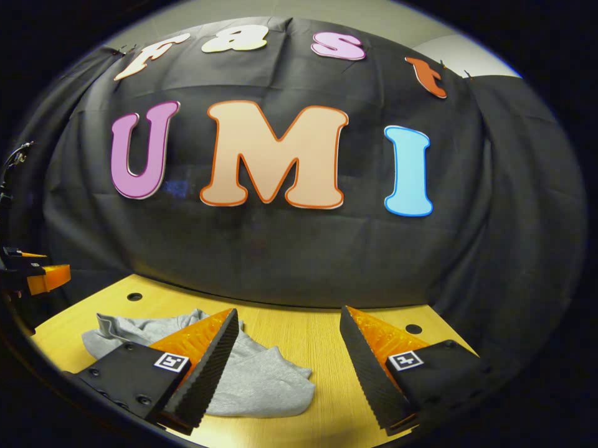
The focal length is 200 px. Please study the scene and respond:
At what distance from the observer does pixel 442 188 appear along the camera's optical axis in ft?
1.60

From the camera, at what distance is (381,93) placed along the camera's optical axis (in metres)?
0.45

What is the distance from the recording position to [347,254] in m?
0.48

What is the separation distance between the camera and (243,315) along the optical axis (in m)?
0.50

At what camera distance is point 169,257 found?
0.46 m

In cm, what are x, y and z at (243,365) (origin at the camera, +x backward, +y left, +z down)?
(-29.2, 10.9, 32.2)

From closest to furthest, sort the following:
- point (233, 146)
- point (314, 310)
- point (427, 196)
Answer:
point (233, 146), point (427, 196), point (314, 310)

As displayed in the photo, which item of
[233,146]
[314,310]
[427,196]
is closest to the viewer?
[233,146]

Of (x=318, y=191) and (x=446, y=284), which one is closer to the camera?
(x=318, y=191)

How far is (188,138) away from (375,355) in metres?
0.54

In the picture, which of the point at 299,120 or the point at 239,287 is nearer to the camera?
the point at 299,120

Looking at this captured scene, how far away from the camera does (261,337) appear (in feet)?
1.38

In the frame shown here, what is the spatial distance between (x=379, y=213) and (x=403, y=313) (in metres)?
0.40

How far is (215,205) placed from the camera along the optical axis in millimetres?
438

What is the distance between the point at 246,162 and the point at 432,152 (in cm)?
55.1

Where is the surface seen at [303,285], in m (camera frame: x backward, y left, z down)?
(-0.489, -0.013, 0.180)

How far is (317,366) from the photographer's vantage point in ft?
1.08

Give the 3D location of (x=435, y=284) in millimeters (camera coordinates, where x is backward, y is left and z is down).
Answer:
(-521, -458, 224)

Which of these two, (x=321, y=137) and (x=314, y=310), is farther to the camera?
(x=314, y=310)

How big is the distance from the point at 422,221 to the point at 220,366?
0.58m

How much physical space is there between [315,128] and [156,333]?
70.1 centimetres

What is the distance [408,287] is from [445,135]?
0.59 meters

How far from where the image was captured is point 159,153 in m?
0.38
